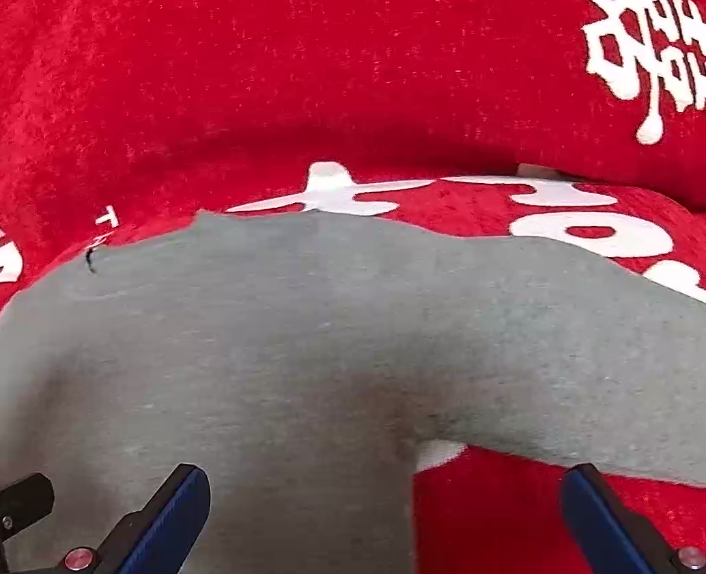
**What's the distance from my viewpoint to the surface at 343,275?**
Depth: 24.6 centimetres.

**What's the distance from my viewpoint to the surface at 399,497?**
Depth: 14.2 centimetres.

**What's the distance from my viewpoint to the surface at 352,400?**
Depth: 17.8 centimetres.

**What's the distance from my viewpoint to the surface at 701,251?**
Depth: 25.6 centimetres.

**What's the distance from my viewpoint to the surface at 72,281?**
Depth: 31.6 centimetres.

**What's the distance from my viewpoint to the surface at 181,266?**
Depth: 28.9 centimetres.

